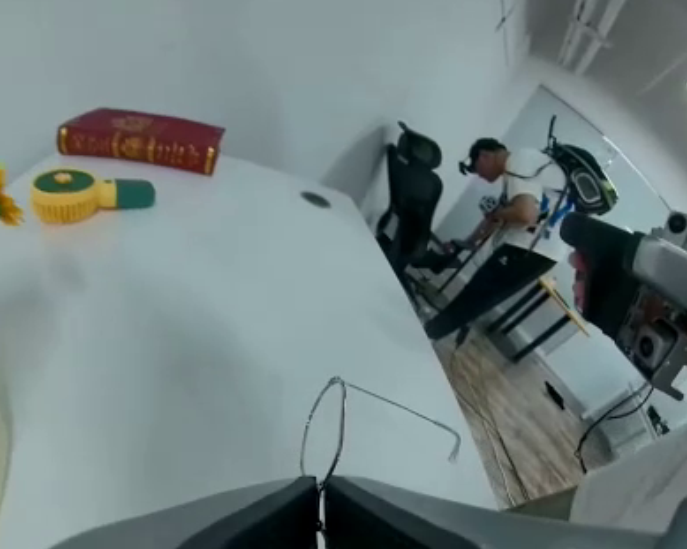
Range to the spot at pixel [179, 339] in meters? A rough figure will do. Reply in plain English.
=> Roughly 0.2m.
Range to the spot at pixel [497, 355] in meters? A rough figure will do. Reply in plain English.
=> Roughly 2.3m.
Range to the spot at pixel [463, 322] in meters? A rough figure will do. Reply in plain English.
=> Roughly 1.7m.
Range to the spot at pixel [232, 263] in meters? A rough figure will do. Reply in plain English.
=> Roughly 0.3m.
Range to the spot at pixel [451, 251] in meters? A rough figure will do. Reply in plain English.
=> Roughly 2.0m.
Range to the spot at pixel [553, 417] in meters? A rough figure will do. Reply in plain English.
=> Roughly 2.1m.
what is distance of the spot at pixel [285, 240] to the camera
(Unit: meters) A rough figure will do. Reply in plain English.
=> 0.4m, roughly.
What's the spatial distance between the spot at pixel [232, 263] and the spot at pixel [285, 240] in meters? A rough figure will do. Reply in plain English.
=> Close to 0.1m.
